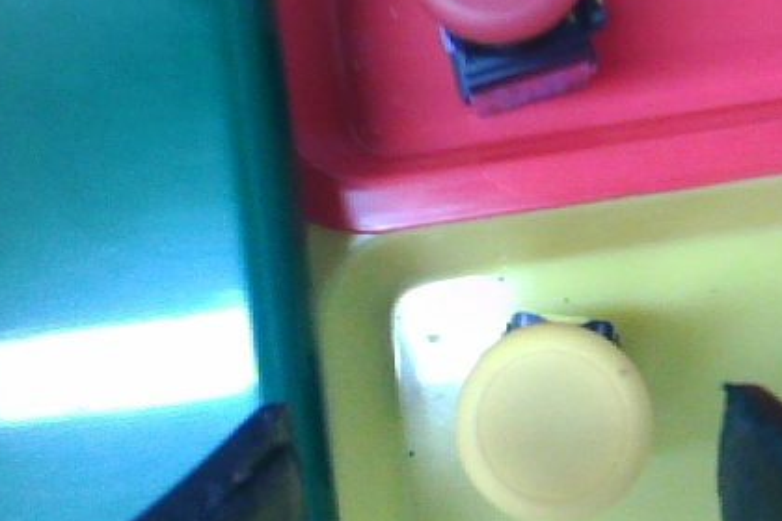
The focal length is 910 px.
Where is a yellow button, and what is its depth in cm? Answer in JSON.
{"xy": [553, 410], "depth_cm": 17.9}
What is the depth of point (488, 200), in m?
0.23
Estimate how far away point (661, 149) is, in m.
0.23
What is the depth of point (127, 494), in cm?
18.9
